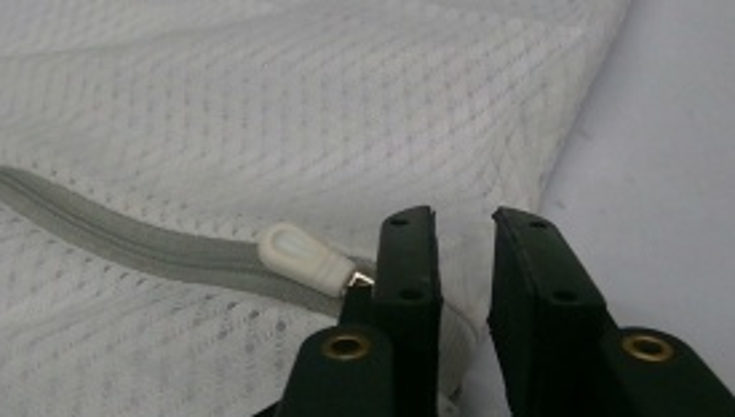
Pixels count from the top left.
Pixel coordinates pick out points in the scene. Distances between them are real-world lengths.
Measured point to point, point (20,378) and point (78,404) are 0.7 inches apart.
Measured from the camera, point (78,404) is 4.7 inches away.
Comparing point (386,260) with point (20,378), the object at greater depth is point (20,378).
The straight-line distance between point (616,249) and point (386,260) is 3.1 inches.
From the lens, point (402,172) is about 6.1 inches away.
In this image, the depth of point (586,196) is roughly 5.9 inches.
Depth comparison of point (616,249) and point (201,73): the farther is point (201,73).
